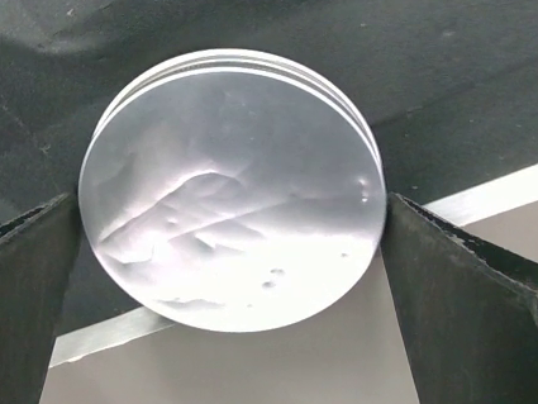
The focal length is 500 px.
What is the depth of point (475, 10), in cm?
12.3
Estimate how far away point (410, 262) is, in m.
0.123
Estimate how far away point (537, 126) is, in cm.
13.9
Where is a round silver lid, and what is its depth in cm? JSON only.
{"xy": [233, 193], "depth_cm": 12.9}
